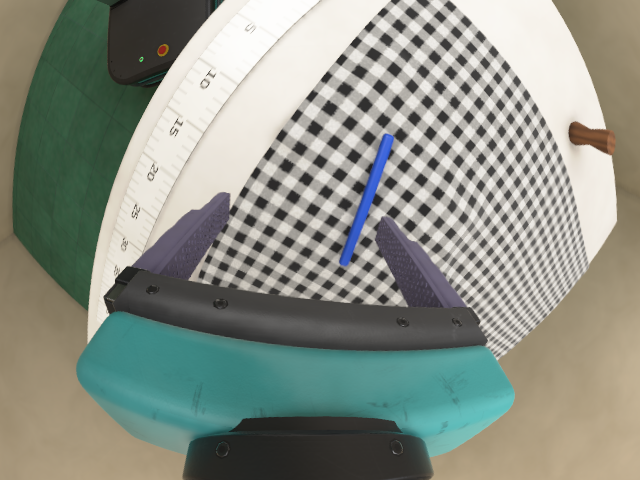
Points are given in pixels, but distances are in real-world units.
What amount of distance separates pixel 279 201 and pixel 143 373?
334mm

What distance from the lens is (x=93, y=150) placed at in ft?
2.972

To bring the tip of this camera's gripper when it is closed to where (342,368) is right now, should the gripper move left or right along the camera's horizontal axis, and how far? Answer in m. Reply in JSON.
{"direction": "right", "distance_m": 0.018}

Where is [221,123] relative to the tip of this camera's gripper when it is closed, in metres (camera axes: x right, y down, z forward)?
(-0.127, -0.145, 0.098)

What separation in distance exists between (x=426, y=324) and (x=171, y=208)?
1.329 ft

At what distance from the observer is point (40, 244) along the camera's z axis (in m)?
1.119

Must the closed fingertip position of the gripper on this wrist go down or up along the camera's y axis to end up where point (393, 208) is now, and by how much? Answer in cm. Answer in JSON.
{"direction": "up", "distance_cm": 3.0}

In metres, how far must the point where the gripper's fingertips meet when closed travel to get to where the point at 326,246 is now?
0.198

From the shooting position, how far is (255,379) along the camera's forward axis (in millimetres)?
49

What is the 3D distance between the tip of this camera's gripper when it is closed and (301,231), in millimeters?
181

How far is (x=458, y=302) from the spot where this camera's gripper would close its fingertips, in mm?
138

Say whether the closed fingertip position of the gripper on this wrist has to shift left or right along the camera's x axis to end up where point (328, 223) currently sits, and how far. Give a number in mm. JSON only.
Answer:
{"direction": "right", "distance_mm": 25}

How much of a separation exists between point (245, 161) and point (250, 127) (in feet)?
0.164

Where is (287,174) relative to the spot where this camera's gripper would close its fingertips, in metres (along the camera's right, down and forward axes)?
(-0.034, -0.074, 0.138)

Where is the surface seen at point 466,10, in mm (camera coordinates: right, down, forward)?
(234, -366, 223)

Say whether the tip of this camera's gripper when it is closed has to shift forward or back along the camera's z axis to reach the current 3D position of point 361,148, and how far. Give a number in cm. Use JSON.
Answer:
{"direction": "forward", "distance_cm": 12.5}

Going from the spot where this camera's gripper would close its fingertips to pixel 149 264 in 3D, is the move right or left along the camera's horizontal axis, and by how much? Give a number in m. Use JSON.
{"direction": "left", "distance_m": 0.062}

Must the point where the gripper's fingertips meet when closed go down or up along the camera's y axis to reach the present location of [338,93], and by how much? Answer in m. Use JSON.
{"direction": "up", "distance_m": 0.174}

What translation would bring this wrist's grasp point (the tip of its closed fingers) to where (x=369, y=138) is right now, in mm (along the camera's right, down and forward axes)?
(82, -124, 119)

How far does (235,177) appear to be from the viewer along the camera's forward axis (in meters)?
0.343
